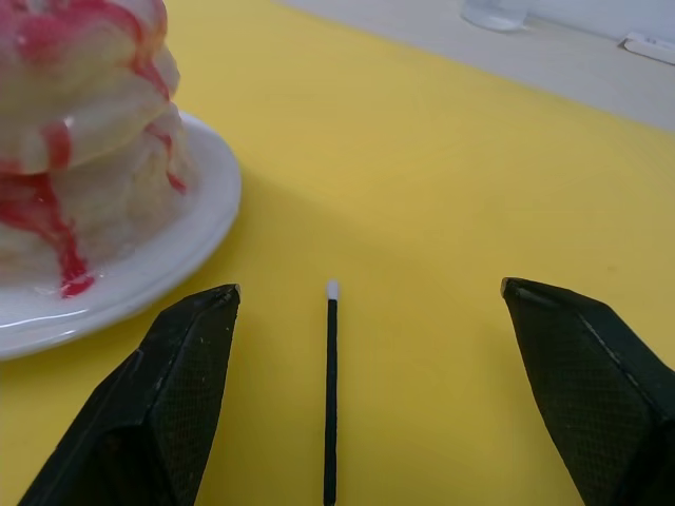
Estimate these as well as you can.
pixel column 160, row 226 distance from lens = 111 mm
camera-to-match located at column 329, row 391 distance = 100 mm
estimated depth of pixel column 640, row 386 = 60 mm
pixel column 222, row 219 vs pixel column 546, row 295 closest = pixel column 546, row 295
